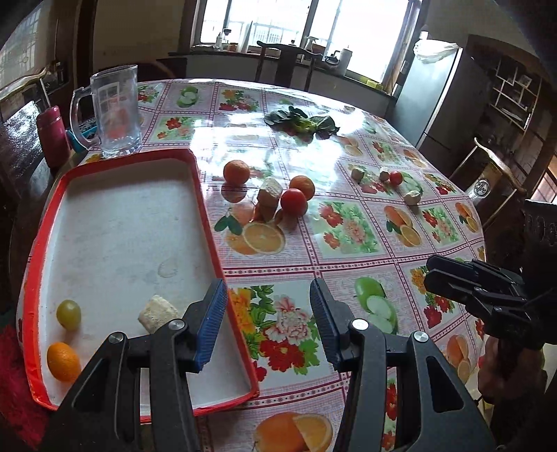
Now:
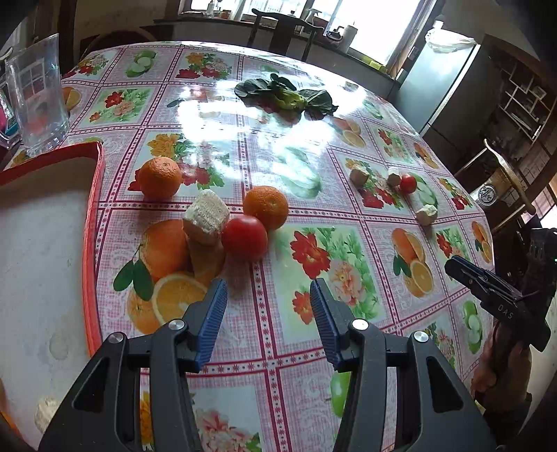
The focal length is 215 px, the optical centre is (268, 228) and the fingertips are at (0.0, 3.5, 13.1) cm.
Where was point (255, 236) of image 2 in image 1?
[300, 198]
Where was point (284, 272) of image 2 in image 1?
[316, 223]
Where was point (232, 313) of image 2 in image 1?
[290, 240]
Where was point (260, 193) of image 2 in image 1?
[298, 178]
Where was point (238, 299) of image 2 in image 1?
[293, 234]
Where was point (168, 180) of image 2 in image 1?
[244, 172]
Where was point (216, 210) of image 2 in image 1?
[276, 186]
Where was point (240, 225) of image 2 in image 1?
[291, 193]
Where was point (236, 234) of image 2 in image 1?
[290, 197]
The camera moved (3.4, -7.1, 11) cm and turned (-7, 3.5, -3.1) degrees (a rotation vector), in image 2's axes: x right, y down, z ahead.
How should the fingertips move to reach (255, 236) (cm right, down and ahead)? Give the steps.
Match in image 1: (300, 198)
Lens distortion: small
Without the rotation = (300, 198) rotated by (7, -3.5, 3.1) degrees = (290, 172)
Parallax in y = 172 - 236 = -64 px
Pixels from centre = 172 - 228 = -56 px
Depth = (focal length * move down - pixels from centre * move ahead) / parallax = (215 * (-7.1) - (-56) * 11) / (-64) = (-1526.5 - (-616)) / (-64) = -910.5 / (-64) = 14.2 cm
Right of the camera = (x - centre x) * depth / focal length = (255 - 268) * 14.2 / 215 = -0.9 cm
Down from the camera = (y - centre y) * depth / focal length = (236 - 228) * 14.2 / 215 = 0.5 cm
Offset = (right, down, depth) - fingertips = (-0.9, 0.5, 14.2) - (0.0, 3.5, 13.1) = (-0.9, -3.0, 1.1) cm
Between the fingers? no
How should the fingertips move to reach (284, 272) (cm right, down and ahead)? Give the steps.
Match in image 1: (316, 223)
Lens distortion: small
Without the rotation = (316, 223) rotated by (7, -3.5, 3.1) degrees = (304, 199)
Parallax in y = 199 - 272 = -73 px
Pixels from centre = 199 - 228 = -29 px
Depth = (focal length * move down - pixels from centre * move ahead) / parallax = (215 * (-7.1) - (-29) * 11) / (-73) = (-1526.5 - (-319)) / (-73) = -1207.5 / (-73) = 16.5 cm
Right of the camera = (x - centre x) * depth / focal length = (284 - 268) * 16.5 / 215 = 1.2 cm
Down from the camera = (y - centre y) * depth / focal length = (272 - 228) * 16.5 / 215 = 3.4 cm
Offset = (right, down, depth) - fingertips = (1.2, 3.4, 16.5) - (0.0, 3.5, 13.1) = (1.2, -0.1, 3.4) cm
Between the fingers? no
